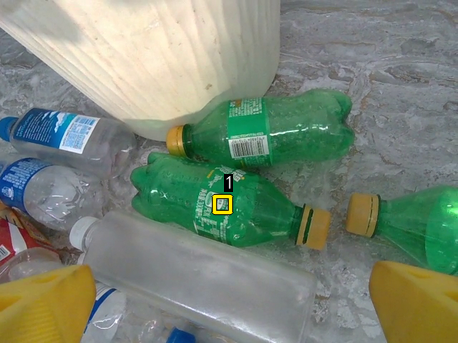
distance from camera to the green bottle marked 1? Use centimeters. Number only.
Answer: 19.9
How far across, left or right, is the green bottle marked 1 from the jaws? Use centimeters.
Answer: 0.6 left
